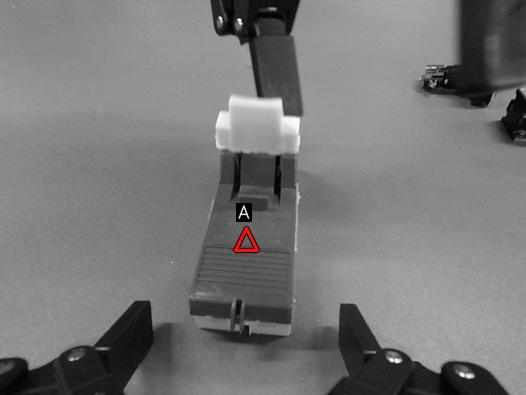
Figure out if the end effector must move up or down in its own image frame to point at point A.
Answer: up
